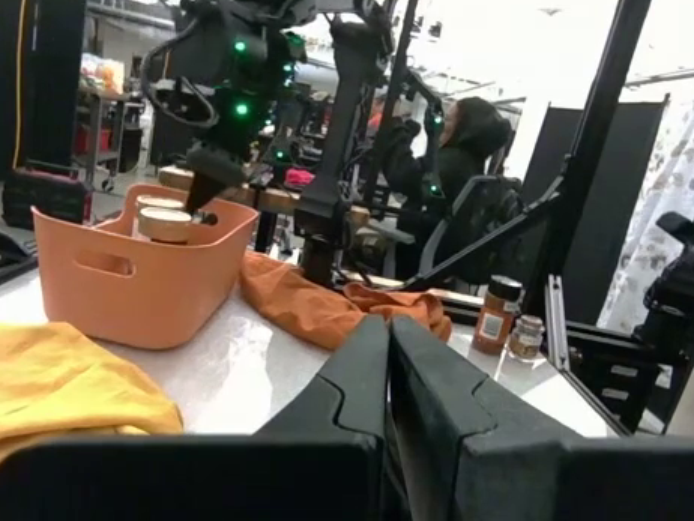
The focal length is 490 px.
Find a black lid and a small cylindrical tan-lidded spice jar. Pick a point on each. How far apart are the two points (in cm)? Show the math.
Black lid: at (503, 287), depth ~ 67.2 cm
Small cylindrical tan-lidded spice jar: at (164, 222), depth ~ 56.7 cm
Difference in the image plane ~ 43.7 cm
Depth difference = 67.2 - 56.7 = 10.5 cm
Straight-line distance = sqrt(difference in the image plane**2 + depth difference**2) = sqrt(43.7**2 + 10.5**2) = 44.9 cm
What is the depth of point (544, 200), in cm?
75.8
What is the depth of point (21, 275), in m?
0.598
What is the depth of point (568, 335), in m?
0.806
